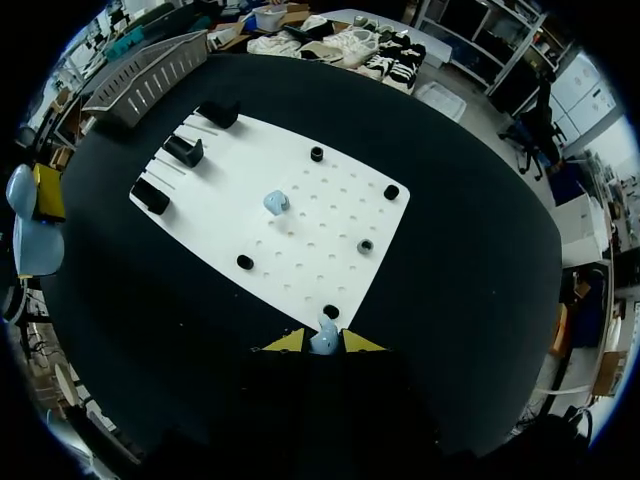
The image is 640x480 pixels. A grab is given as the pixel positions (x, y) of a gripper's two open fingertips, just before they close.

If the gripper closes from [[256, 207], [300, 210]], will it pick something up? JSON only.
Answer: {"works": true}

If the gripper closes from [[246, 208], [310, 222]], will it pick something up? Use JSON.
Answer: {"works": true}

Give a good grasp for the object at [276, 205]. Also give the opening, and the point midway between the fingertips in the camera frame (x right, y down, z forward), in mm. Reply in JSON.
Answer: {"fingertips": [[258, 210], [298, 214]], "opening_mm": 35, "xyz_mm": [-39, -32, 173]}

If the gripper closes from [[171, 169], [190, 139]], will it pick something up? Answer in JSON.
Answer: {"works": true}

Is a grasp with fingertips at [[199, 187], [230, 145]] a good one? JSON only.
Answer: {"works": false, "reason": "slips"}

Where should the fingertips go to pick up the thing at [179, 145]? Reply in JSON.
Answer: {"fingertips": [[179, 179], [207, 139]]}

